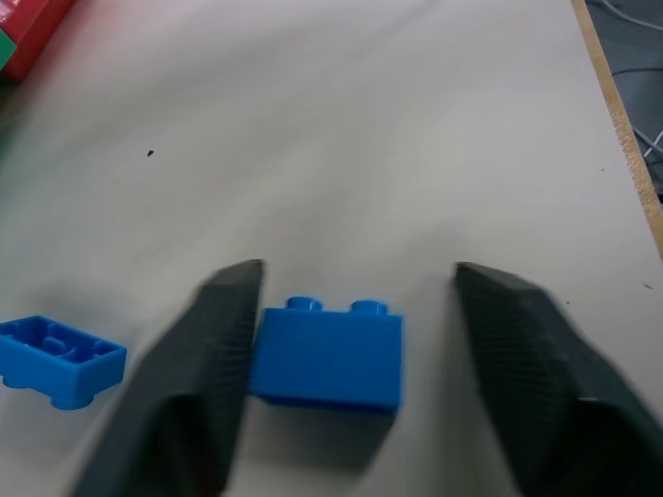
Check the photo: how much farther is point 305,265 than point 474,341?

2.0 centimeters.

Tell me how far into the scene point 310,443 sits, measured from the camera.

9.1 centimeters.

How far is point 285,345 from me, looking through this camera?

8.7 centimeters.

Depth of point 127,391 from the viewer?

6.3 centimeters.

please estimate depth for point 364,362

8.3 centimeters.

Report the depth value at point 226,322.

7.2 centimeters.

